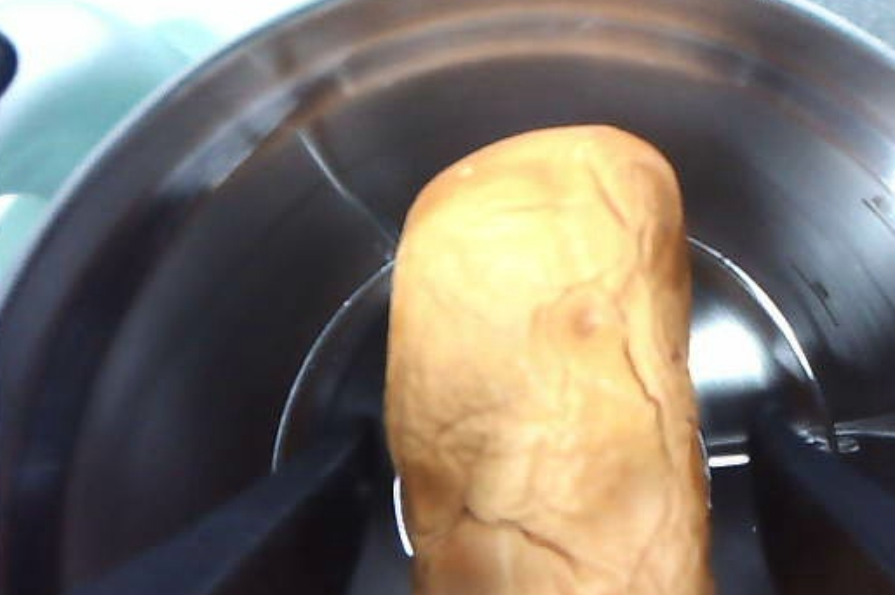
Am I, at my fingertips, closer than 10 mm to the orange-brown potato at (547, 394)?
no
